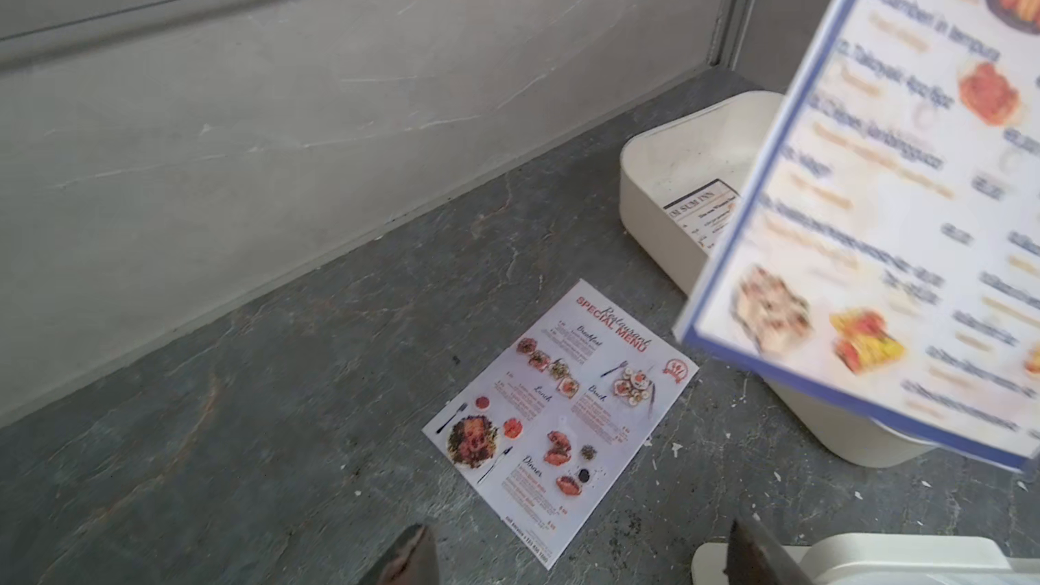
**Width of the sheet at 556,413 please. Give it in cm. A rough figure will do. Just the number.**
14

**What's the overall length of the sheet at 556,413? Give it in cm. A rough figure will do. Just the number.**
20

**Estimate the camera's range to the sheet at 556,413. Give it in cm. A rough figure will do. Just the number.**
38

